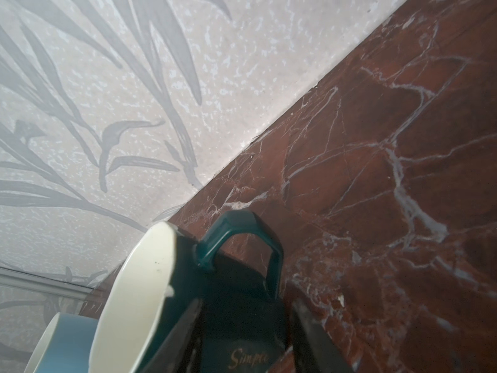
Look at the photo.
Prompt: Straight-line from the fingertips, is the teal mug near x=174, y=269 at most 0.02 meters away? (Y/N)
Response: N

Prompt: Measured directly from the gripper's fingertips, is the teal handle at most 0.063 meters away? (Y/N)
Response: Y

